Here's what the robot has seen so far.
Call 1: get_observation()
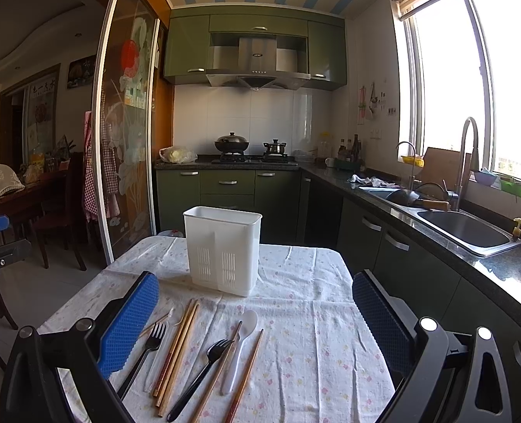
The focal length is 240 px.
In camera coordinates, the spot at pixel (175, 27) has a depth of 165.9 cm.
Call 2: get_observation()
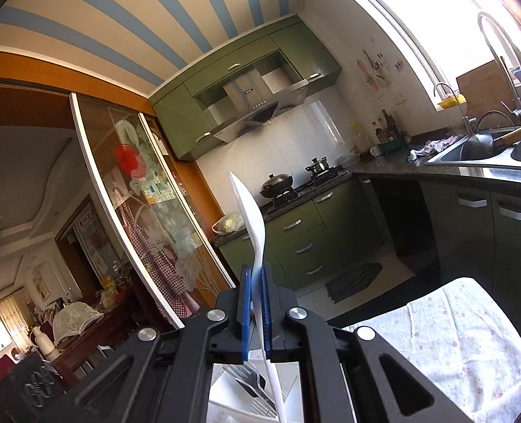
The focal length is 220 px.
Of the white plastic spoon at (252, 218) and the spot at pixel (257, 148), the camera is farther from the spot at pixel (257, 148).
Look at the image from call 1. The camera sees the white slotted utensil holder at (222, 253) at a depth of 43.0 cm.
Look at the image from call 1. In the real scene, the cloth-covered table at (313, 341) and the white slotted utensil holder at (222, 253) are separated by 22.3 cm, point to point.
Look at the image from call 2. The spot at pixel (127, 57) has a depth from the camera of 111.8 cm.
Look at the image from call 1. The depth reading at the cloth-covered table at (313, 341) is 33.7 cm.
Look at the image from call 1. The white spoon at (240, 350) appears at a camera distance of 30.7 cm.
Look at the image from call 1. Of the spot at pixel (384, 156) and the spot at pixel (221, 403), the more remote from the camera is the spot at pixel (384, 156).
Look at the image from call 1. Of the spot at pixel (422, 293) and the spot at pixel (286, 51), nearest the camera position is the spot at pixel (422, 293).
